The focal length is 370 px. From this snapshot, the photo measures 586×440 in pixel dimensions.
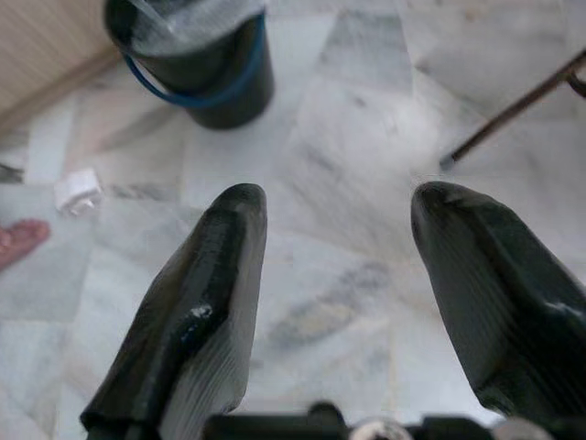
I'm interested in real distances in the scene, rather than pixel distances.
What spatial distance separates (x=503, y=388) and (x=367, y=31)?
994mm

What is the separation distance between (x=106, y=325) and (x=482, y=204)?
85.3 centimetres

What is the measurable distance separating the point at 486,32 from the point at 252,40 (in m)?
0.602

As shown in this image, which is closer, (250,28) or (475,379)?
(475,379)

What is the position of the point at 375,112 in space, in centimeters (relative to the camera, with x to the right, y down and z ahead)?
(19.9, -23.5, 84.6)

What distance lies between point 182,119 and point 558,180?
866 millimetres

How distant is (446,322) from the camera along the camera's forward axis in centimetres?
8.2

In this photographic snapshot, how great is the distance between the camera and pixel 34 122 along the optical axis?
98.1cm

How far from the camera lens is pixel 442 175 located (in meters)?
0.794

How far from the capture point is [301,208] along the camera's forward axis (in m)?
0.788

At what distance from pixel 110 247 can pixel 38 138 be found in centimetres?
38.7

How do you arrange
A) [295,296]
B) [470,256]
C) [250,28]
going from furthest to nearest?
1. [295,296]
2. [250,28]
3. [470,256]

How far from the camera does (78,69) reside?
35.91 inches

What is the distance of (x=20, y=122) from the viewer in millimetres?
952

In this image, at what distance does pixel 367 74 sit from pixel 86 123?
2.348 ft

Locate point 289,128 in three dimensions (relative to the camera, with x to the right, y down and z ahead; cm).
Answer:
(0.3, -20.0, 86.1)

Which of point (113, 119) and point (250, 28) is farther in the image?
point (113, 119)

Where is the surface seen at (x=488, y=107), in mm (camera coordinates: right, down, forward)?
(450, -242, 829)

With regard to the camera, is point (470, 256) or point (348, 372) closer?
point (470, 256)

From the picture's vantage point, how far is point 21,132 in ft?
3.221

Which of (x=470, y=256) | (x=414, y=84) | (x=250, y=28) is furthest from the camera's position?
(x=414, y=84)

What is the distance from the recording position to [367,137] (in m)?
0.828

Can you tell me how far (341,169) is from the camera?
0.808 m
